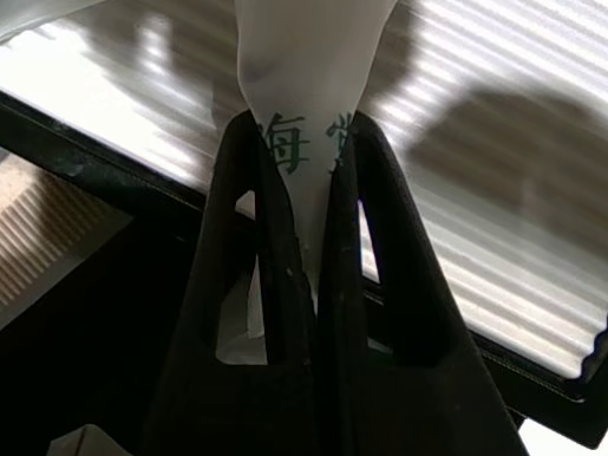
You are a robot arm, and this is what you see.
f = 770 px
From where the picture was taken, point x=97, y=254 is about 19 cm away.
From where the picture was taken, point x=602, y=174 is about 15 cm away.
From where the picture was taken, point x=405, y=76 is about 14 cm away.
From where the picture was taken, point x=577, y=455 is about 35 cm away.
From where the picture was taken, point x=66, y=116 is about 14 cm away.
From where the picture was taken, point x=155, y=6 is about 14 cm away.
